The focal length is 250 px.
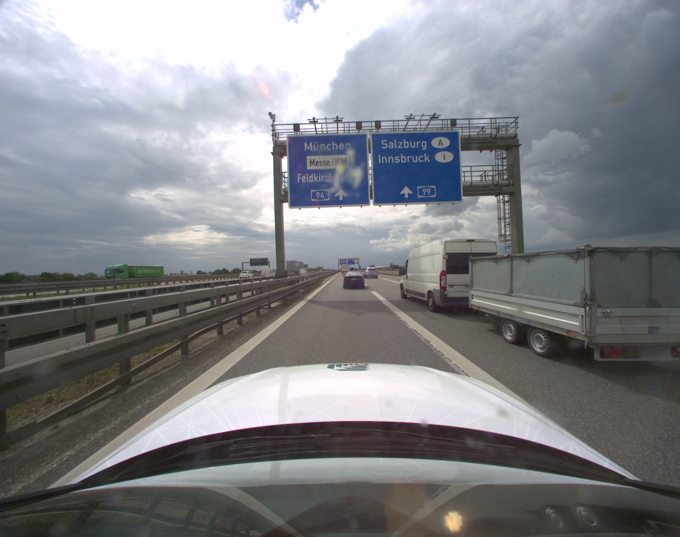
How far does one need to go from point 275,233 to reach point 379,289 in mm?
8282

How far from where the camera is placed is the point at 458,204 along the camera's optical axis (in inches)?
586

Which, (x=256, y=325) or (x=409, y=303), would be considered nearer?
(x=256, y=325)

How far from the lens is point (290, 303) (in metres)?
11.5

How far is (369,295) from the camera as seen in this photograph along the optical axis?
14.4 metres

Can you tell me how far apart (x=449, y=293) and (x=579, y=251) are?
393 cm

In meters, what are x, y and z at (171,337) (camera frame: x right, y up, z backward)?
(-2.72, -1.09, -4.00)

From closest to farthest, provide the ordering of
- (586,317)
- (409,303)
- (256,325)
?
1. (586,317)
2. (256,325)
3. (409,303)

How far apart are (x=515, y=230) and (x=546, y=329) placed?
45.5 ft

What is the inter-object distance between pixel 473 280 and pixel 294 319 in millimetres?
5433

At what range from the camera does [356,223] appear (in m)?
15.2

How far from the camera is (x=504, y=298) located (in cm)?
504

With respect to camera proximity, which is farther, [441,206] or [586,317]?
[441,206]

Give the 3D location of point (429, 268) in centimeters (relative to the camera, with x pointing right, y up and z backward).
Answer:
(299, -6, -899)

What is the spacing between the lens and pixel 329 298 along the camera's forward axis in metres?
13.3

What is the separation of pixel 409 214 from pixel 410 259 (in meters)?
4.51

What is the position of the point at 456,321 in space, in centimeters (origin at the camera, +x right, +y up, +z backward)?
(318, -152, -725)

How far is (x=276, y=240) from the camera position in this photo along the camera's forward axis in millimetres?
15129

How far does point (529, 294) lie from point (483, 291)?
4.60 feet

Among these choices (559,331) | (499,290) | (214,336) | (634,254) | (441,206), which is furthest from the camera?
(441,206)

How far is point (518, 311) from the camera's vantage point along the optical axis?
473cm

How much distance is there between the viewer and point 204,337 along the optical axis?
6.14 m

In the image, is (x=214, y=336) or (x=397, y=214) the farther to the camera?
(x=397, y=214)
